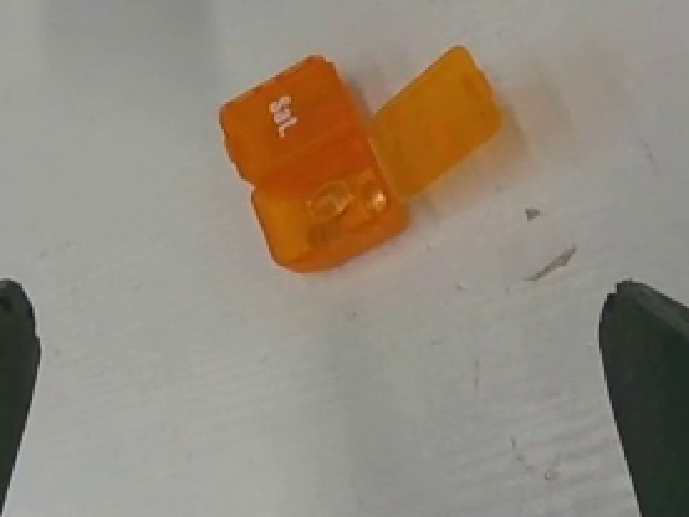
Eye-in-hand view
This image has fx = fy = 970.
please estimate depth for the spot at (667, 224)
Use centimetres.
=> around 27 cm
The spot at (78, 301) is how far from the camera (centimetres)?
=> around 33 cm
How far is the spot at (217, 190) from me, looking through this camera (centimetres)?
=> around 32 cm
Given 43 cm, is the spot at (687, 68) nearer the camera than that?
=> yep
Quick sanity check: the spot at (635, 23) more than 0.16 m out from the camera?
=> yep
